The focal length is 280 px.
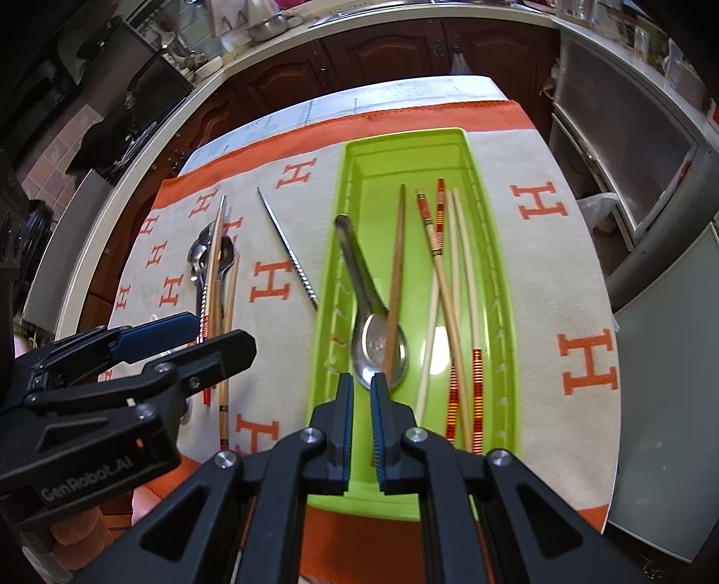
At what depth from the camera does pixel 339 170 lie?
21.0 centimetres

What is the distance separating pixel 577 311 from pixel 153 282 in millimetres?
485

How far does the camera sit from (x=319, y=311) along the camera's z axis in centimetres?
16.5

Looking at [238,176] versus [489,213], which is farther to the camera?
[238,176]

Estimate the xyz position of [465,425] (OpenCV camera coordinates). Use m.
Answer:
(0.065, 0.072, 0.150)

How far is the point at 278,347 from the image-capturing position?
215mm

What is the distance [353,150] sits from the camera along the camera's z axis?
229 mm

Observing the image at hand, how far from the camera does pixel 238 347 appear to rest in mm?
120

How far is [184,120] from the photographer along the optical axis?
47.9 centimetres

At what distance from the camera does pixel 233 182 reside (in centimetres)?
33.6

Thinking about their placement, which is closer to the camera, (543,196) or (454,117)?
(543,196)

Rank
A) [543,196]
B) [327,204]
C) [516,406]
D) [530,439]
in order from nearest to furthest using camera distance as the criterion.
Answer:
[516,406]
[530,439]
[543,196]
[327,204]

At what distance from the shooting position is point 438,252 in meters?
0.195

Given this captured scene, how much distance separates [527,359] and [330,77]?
2.991ft

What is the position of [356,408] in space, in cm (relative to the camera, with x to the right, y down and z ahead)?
(-0.2, 6.8, 18.1)

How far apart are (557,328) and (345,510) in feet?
0.583

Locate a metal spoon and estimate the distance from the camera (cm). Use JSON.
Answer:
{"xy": [373, 324], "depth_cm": 19.1}

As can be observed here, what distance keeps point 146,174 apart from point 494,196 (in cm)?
66.8

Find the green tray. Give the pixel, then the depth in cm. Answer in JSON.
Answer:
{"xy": [490, 252], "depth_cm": 16.4}
